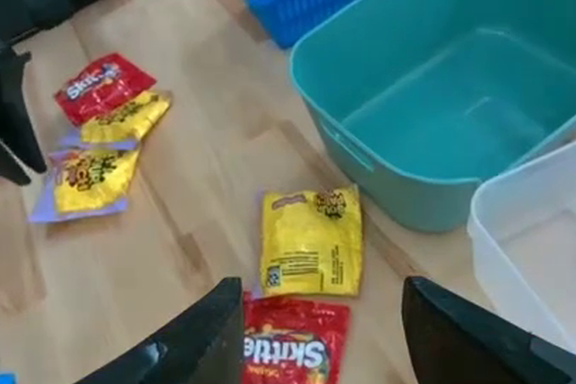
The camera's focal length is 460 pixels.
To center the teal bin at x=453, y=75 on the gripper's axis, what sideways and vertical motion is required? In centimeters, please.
right 11.1 centimeters; up 3.9 centimeters
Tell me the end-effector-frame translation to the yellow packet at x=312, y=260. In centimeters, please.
right 0.2 centimeters; down 6.2 centimeters; forward 15.7 centimeters
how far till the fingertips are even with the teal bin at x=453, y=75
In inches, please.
10.5 inches
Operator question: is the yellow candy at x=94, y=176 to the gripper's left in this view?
yes
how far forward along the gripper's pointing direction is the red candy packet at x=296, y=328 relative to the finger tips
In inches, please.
5.4 inches
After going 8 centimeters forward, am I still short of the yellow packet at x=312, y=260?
yes
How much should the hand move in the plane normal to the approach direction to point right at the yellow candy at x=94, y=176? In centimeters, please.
left 16.2 centimeters; down 3.4 centimeters
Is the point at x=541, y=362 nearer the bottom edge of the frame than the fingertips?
yes
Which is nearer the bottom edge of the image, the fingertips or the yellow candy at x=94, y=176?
the fingertips
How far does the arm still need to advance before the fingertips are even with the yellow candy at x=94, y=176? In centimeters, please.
24.8 centimeters
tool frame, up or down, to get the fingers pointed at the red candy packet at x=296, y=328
down
